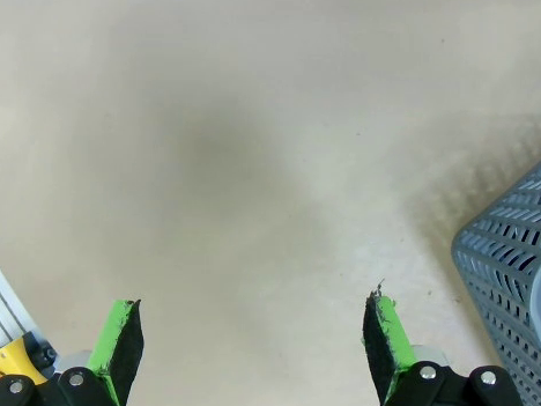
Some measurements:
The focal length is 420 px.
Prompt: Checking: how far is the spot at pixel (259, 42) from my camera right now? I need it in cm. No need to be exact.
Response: It's roughly 28cm from the lens.

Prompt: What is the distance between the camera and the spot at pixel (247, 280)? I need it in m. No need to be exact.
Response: Roughly 0.30m.

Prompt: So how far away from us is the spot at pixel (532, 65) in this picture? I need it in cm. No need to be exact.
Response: Roughly 28cm from the viewpoint.

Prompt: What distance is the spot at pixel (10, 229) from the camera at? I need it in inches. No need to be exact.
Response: Roughly 12in from the viewpoint.

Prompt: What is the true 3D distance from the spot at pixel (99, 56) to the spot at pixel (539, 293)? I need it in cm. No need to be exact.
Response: Somewhere around 40cm.

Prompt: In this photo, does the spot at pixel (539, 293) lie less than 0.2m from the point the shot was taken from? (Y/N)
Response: N

